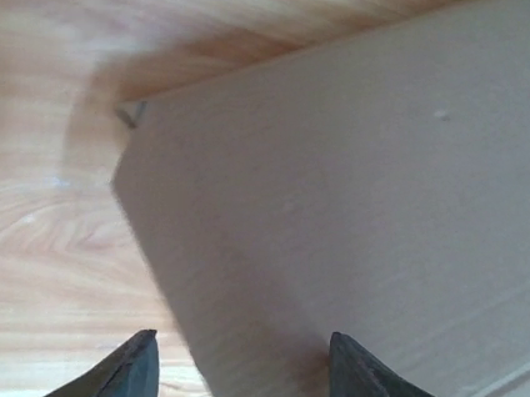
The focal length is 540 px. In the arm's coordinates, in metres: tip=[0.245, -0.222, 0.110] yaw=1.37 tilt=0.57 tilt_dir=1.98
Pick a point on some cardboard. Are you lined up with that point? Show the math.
Cardboard: at (398, 190)
Where the gripper would land: (221, 313)
Offset right in the picture ≈ 0.068 m
Offset up in the picture ≈ 0.023 m
Picture right, in the arm's axes = (cos(yaw), sin(yaw)) = (cos(1.37), sin(1.37)) = (0.199, 0.980)
Picture up, in the arm's axes = (-sin(yaw), cos(yaw)) = (-0.980, 0.199)
Move = offset right × picture right + offset up × picture up = 0.068 × (0.199, 0.980) + 0.023 × (-0.980, 0.199) = (-0.009, 0.071) m
Goal = tip + move = (0.245, -0.222) + (-0.009, 0.071) = (0.236, -0.151) m
Length of the move = √((-0.009)² + 0.071²) = 0.072 m
Lined up (within 0.02 m)? 0.072 ≥ 0.02, so no
